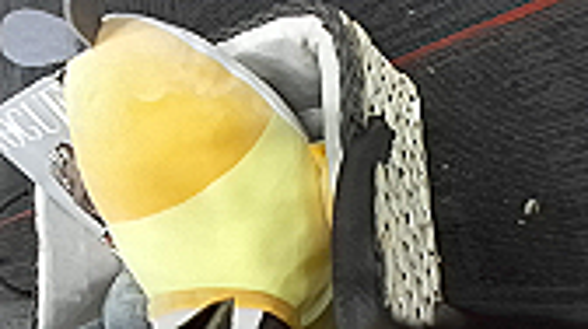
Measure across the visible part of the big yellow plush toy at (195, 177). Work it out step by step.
Real span ≈ 11.8 cm
Opposite edges: (111, 219), (293, 129)
Span in the image = sqrt((293 - 111)^2 + (219 - 129)^2) = 203 px
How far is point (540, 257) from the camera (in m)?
0.244
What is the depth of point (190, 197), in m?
0.167
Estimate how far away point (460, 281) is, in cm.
27.2
